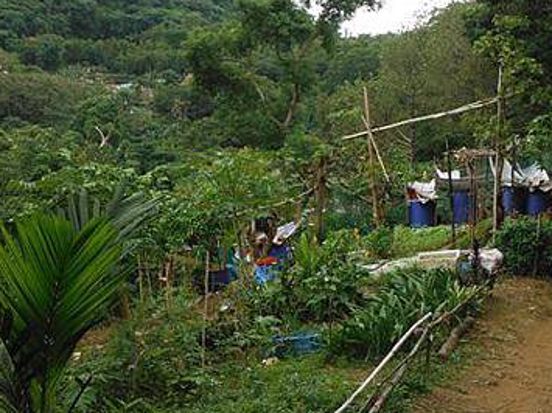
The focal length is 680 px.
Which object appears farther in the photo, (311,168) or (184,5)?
(184,5)

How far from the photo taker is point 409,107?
2257cm

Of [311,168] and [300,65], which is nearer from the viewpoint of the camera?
[311,168]

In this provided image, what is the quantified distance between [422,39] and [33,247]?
73.8 feet

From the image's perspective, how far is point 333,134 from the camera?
2263 centimetres

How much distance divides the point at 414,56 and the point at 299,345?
18.0m

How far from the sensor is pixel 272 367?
6037 mm

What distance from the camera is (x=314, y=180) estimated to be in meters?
9.76

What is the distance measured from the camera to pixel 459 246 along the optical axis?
11.8m

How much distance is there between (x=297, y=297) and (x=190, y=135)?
18.0 meters

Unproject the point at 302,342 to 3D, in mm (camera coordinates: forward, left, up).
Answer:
(6739, -266, -1361)

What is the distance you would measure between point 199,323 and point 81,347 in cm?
195

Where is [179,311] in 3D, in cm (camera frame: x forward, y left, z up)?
(628, 89, -97)

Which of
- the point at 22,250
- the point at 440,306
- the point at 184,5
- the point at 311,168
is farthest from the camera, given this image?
the point at 184,5

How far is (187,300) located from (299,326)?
4.31 ft

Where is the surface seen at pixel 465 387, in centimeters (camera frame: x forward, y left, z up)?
(582, -166, -159)

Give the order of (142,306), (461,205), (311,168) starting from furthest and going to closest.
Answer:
(461,205)
(311,168)
(142,306)

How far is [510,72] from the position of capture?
11255 mm

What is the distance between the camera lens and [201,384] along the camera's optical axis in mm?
5405

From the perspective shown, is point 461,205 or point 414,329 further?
point 461,205

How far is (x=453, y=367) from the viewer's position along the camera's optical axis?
20.4 ft

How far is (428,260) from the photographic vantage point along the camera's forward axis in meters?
9.73

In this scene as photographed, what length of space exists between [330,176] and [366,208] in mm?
3134
